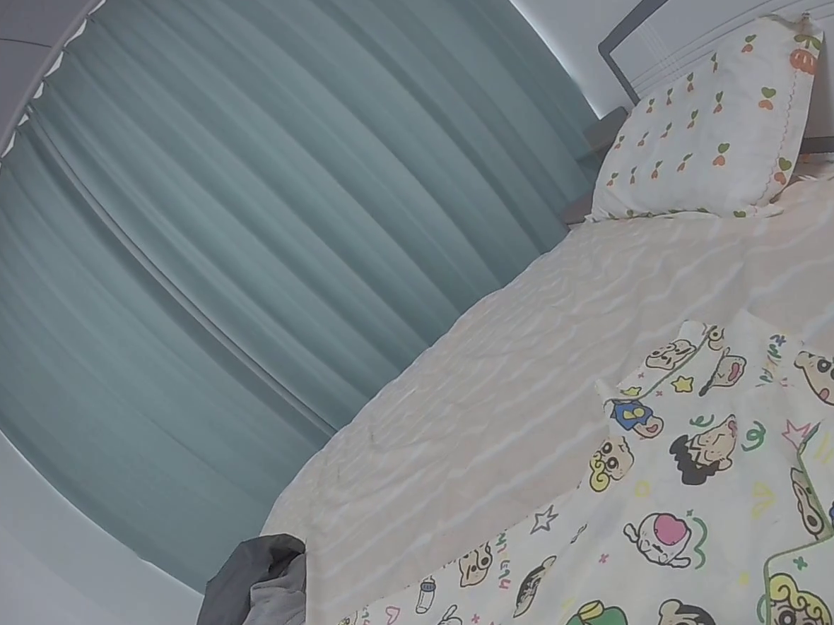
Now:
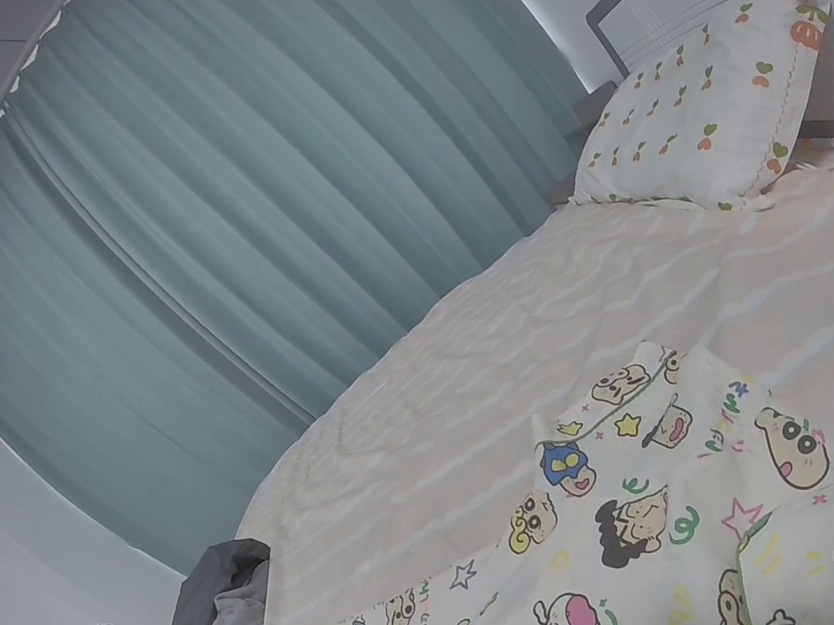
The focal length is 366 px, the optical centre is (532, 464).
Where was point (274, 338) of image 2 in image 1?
[297, 351]
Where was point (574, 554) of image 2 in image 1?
[654, 482]
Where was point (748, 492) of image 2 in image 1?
[797, 415]
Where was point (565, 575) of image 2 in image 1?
[648, 499]
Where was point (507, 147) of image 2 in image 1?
[523, 170]
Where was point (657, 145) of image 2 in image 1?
[674, 163]
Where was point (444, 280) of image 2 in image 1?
[464, 297]
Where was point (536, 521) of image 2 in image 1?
[613, 462]
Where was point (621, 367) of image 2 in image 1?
[668, 342]
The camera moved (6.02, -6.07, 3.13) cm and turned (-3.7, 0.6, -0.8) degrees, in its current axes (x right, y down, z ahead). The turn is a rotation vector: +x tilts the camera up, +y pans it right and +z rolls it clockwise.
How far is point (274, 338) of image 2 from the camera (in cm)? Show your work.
Same point in image 1: (297, 351)
Lens distortion: too large to triangulate
Depth by eye ≈ 122.9 cm
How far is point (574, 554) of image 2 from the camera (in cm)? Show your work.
Same point in image 1: (654, 482)
Lens distortion: small
Corrected for the turn = (654, 482) rotated by (3.7, -0.6, 0.8) degrees = (650, 460)
Parallax in y = 460 - 554 = -94 px
Pixels from centre = 460 - 464 = -4 px
Depth = (focal length * move down - pixels from centre * move ahead) / parallax = (366 * (-6.07) - (-4) * 3.13) / (-94) = (-2221.62 - (-12.52)) / (-94) = -2209.1 / (-94) = 23.5 cm
